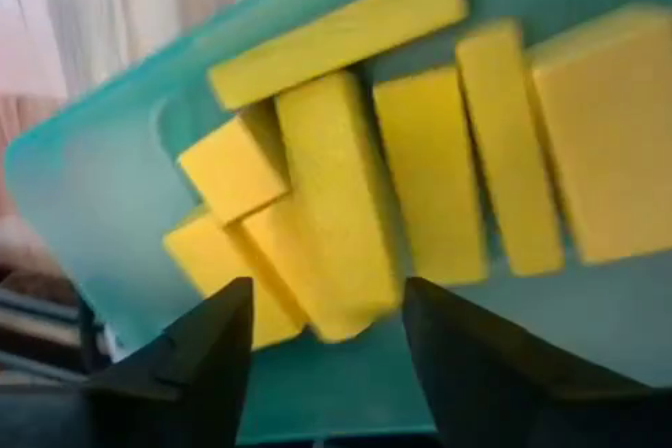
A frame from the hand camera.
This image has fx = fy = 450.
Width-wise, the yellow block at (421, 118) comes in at 2.3cm.
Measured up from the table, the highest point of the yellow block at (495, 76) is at 2.8cm.
